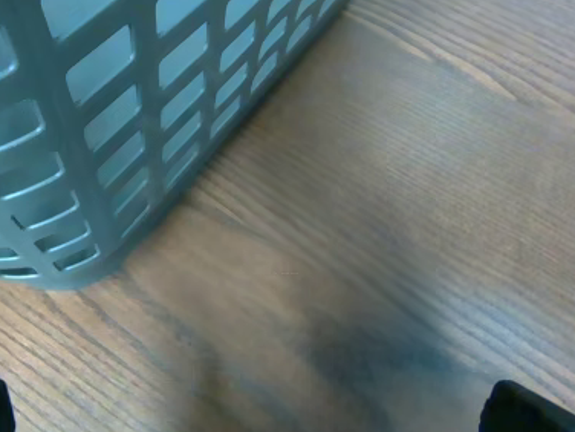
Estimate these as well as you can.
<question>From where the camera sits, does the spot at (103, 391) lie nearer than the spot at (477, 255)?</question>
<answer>yes</answer>
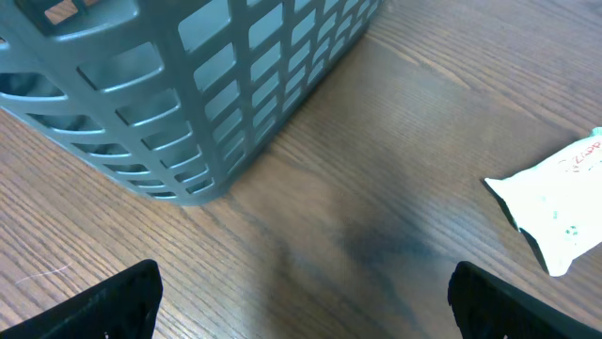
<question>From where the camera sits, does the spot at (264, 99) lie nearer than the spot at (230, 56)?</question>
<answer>no</answer>
